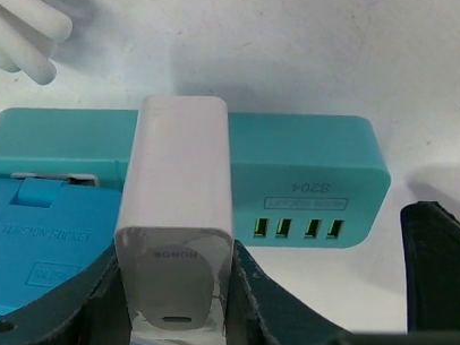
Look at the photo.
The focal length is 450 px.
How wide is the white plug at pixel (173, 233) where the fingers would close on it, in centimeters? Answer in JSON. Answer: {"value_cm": 3}
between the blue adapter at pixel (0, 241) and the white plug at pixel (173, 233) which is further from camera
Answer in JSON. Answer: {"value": "blue adapter"}
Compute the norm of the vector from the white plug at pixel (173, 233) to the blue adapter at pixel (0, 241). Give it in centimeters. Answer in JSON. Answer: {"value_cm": 6}
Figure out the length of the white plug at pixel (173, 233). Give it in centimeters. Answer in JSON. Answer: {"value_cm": 7}
